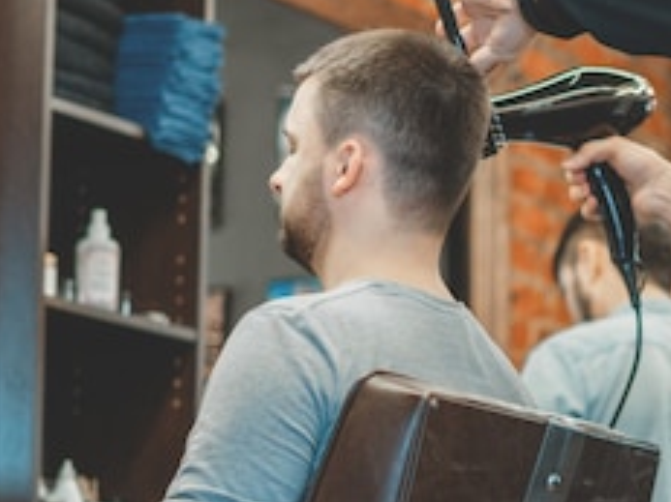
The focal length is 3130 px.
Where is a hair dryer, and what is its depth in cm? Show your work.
Location: (582, 123)
Edge pixels: (556, 73), (637, 303)
Size in pixels = √((637 − 556)² + (303 − 73)²) = 244 px
Physical size ≈ 26.7 cm
Distance from the camera = focal length × physical size ÷ size in pixels = 3130 × 26.7 ÷ 244 = 342.5 cm
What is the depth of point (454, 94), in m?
3.53
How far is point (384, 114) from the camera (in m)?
3.52
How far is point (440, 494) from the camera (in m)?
3.10
